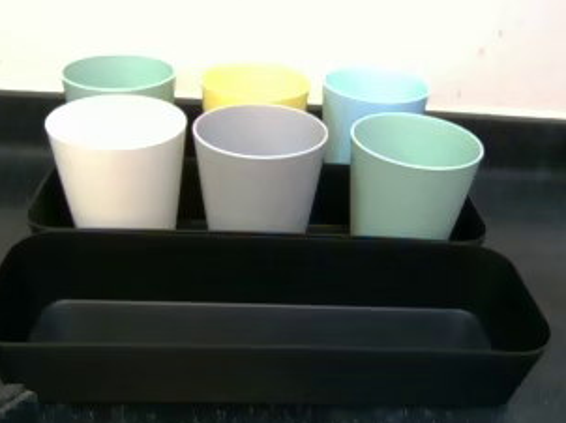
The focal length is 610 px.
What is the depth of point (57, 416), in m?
0.278
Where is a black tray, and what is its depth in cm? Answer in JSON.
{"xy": [126, 315], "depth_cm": 33.9}
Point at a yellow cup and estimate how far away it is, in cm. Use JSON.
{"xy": [287, 88], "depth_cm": 45.7}
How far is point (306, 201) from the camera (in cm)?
36.0
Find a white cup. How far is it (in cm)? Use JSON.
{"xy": [126, 175], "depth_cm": 33.0}
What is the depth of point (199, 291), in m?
0.347
